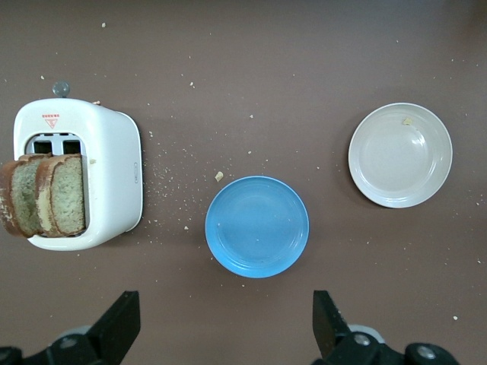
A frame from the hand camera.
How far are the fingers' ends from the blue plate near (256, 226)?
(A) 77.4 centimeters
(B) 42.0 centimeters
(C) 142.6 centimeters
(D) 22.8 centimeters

(B)

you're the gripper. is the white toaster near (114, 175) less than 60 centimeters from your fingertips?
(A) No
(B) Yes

(B)

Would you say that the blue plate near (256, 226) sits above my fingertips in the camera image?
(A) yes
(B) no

(A)

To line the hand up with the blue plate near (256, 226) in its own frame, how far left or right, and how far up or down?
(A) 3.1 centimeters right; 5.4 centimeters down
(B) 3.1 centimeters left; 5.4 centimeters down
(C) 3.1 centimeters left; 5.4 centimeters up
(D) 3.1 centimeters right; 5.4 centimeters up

(A)

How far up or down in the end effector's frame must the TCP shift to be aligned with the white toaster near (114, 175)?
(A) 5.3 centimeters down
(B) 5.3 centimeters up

(B)

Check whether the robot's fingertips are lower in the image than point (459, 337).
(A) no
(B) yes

(A)

